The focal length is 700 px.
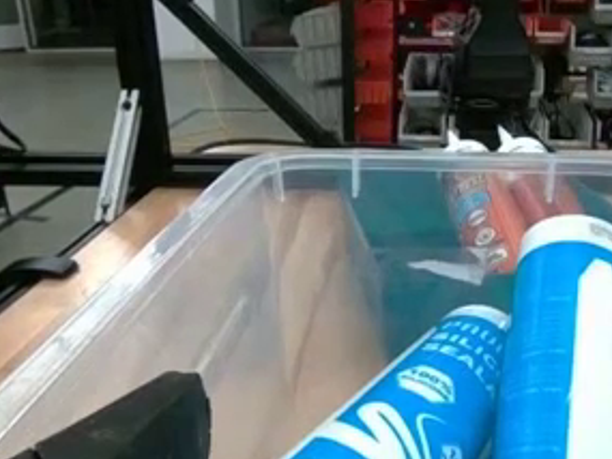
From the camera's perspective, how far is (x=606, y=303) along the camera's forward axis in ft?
0.782

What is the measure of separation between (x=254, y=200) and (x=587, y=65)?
2.011m

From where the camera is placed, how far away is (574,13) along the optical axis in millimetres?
2057

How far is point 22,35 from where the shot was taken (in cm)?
494.0

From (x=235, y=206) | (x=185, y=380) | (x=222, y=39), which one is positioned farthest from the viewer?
(x=222, y=39)

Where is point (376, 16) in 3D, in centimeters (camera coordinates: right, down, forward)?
(25.5, -75.2, 250.5)

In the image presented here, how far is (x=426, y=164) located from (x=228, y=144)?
0.620 meters

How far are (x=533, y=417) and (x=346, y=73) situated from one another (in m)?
2.528

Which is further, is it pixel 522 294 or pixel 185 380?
pixel 522 294

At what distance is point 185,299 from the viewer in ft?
0.819

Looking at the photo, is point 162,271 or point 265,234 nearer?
point 162,271

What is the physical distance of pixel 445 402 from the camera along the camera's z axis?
22.1 centimetres

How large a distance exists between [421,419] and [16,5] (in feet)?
17.450

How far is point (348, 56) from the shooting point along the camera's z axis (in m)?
2.633

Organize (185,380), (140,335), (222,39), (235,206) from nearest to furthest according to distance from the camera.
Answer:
(185,380) < (140,335) < (235,206) < (222,39)

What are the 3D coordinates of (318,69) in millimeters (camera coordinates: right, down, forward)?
(55, -609, 2721)

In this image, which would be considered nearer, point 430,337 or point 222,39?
point 430,337

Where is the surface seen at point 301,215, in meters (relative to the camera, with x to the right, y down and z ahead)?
(-0.001, -0.006, 0.337)

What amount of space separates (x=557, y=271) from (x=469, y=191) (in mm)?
70

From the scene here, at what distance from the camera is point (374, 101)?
263.8 cm

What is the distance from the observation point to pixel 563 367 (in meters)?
0.215

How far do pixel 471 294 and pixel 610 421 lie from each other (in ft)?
0.434

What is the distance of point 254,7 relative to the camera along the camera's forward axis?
5257 mm
